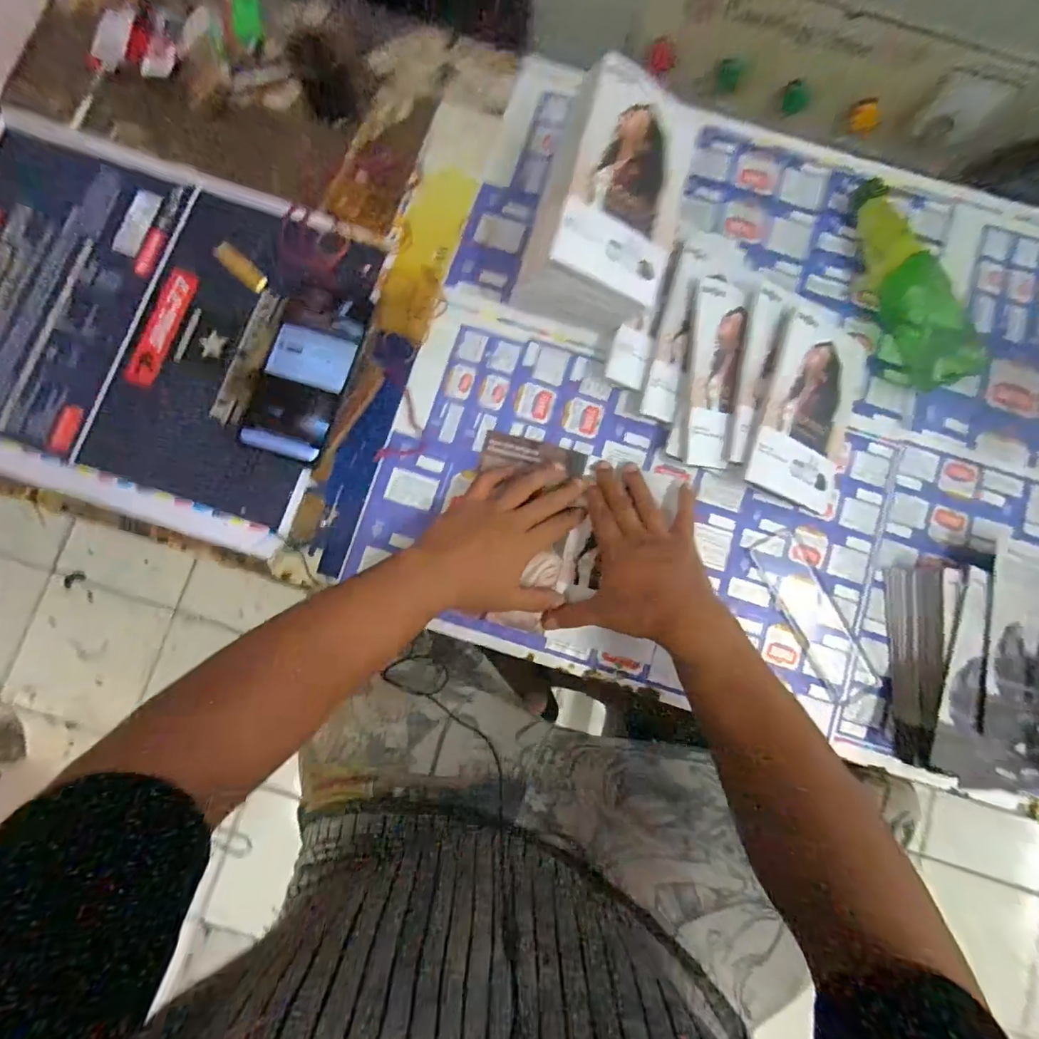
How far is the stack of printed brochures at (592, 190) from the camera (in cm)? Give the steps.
Opposite edges: (651, 75), (574, 324)
True span ≈ 23.6 cm
Apparent span = √((651 - 574)² + (324 - 75)²) = 261 px
Focal length ≈ 500 px
Distance from the camera = focal length × true span / apparent span = 500 × 23.6 / 261 = 45.2 cm
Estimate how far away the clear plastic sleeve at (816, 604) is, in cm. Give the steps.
Opposite edges: (756, 533), (849, 692)
True span ≈ 17.4 cm
Apparent span = √((849 - 756)² + (692 - 533)²) = 184 px
Distance from the camera = focal length × true span / apparent span = 500 × 17.4 / 184 = 47.3 cm
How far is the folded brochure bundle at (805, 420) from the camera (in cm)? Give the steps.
Opposite edges: (829, 319), (784, 500)
True span ≈ 17.8 cm
Apparent span = √((829 - 784)² + (500 - 319)²) = 187 px
Distance from the camera = focal length × true span / apparent span = 500 × 17.8 / 187 = 47.6 cm
